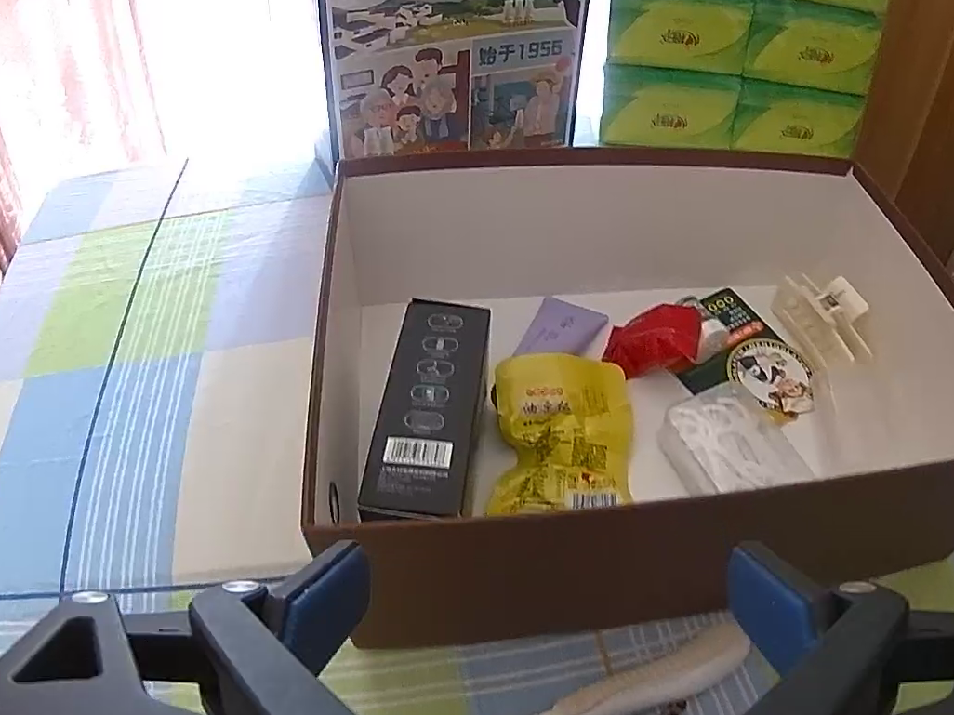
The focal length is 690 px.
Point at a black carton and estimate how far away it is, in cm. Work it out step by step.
Position in the image: (417, 472)
Opposite edges: (379, 408), (479, 422)
Size in the image = √((479 - 379)² + (422 - 408)²) = 101 px
Real size ≈ 4.5 cm
Distance from the camera = focal length × real size / size in the image = 690 × 4.5 / 101 = 30.7 cm
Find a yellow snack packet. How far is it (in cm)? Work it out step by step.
Position in the image: (562, 405)
Opposite edges: (501, 433), (631, 436)
Size in the image = √((631 - 501)² + (436 - 433)²) = 130 px
Real size ≈ 7.4 cm
Distance from the camera = focal length × real size / size in the image = 690 × 7.4 / 130 = 39.3 cm
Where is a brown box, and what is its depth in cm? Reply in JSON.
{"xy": [934, 422], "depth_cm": 37.0}
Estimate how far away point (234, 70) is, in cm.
128.3
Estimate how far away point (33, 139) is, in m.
1.16
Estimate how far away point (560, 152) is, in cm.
39.9
